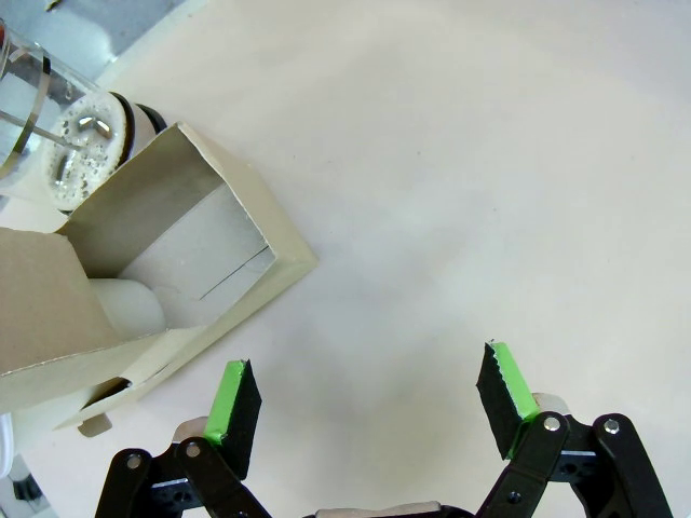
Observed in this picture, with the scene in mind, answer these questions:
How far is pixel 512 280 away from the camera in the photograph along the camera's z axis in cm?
22.8

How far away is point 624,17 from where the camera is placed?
22.2 centimetres

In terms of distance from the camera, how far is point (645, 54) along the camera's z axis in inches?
8.59

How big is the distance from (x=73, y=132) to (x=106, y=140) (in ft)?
0.07

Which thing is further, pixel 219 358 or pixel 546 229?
pixel 219 358

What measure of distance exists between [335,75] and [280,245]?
147mm

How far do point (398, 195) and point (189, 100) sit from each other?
0.578 feet

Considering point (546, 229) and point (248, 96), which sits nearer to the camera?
point (546, 229)

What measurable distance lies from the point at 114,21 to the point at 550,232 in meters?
0.43

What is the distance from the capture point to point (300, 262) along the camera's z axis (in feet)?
0.68

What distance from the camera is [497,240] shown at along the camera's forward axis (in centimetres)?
23.1

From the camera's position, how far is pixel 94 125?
18.0 centimetres

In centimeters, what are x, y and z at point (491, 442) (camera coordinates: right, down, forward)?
(9.5, 11.5, 22.3)

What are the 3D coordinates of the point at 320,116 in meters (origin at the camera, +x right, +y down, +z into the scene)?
(-0.017, -0.100, 0.251)

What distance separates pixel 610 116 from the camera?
22.2 centimetres

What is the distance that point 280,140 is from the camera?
0.834 ft

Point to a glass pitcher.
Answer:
(27, 93)

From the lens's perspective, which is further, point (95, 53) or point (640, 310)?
point (95, 53)
